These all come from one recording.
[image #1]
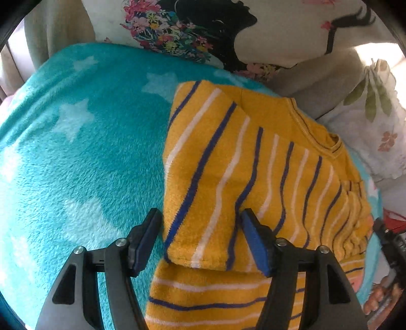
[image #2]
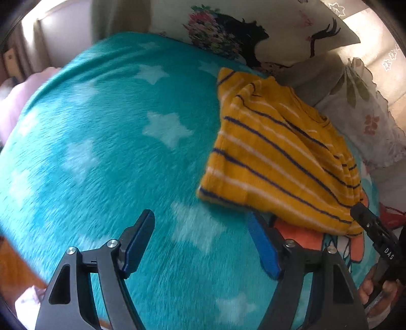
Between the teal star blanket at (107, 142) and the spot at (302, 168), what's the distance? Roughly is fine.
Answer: around 25 cm
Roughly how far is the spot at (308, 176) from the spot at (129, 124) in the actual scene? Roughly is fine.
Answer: around 25 cm
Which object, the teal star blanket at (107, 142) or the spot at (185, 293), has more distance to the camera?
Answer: the teal star blanket at (107, 142)
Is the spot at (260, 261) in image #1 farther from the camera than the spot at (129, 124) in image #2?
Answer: no
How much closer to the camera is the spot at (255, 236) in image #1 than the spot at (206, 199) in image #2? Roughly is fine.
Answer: 7 cm
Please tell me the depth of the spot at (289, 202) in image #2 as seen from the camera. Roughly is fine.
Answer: around 17 cm
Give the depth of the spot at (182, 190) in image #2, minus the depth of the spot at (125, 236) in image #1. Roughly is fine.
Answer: 4 cm
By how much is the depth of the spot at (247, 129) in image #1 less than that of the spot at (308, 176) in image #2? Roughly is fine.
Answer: 3 cm
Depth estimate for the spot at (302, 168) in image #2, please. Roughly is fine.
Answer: around 18 cm
